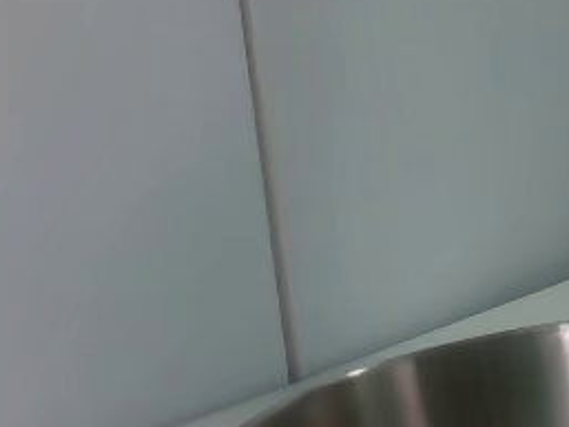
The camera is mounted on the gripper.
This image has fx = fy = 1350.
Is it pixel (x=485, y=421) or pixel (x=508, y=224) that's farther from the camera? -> pixel (x=508, y=224)
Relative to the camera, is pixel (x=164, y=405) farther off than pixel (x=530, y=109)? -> no
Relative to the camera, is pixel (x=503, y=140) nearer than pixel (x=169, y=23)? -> no
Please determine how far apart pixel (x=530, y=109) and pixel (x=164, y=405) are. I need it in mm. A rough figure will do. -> roughly 353 mm
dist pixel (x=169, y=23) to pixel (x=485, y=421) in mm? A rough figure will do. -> roughly 358 mm
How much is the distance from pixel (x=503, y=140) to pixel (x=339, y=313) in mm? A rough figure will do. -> roughly 188 mm
